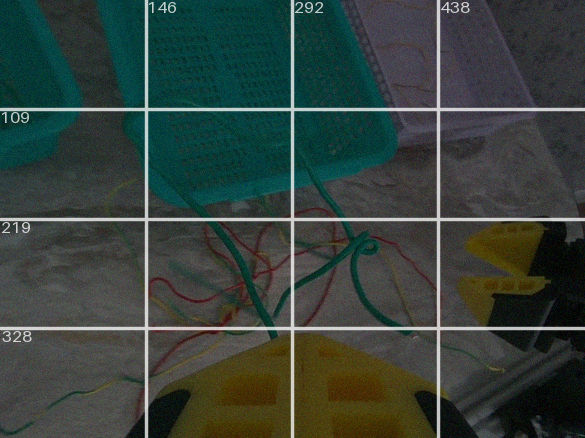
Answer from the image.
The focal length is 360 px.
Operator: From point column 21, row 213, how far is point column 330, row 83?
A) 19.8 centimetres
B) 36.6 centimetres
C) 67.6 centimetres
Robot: B
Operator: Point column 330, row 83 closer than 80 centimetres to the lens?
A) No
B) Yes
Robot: B
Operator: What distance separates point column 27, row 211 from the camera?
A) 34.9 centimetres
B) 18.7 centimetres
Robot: A
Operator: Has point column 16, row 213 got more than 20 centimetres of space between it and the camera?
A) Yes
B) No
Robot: A
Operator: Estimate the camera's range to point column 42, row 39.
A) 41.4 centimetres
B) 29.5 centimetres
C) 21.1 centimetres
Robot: B
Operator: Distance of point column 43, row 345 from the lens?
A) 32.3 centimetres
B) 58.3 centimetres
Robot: A
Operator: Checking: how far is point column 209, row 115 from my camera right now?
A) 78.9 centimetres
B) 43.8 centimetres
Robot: B
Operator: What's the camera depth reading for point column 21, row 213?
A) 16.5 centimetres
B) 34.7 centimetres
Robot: B
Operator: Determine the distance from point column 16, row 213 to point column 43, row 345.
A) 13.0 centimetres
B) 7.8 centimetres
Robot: A
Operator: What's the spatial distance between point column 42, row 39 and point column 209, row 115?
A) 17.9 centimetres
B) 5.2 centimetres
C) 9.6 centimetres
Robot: A
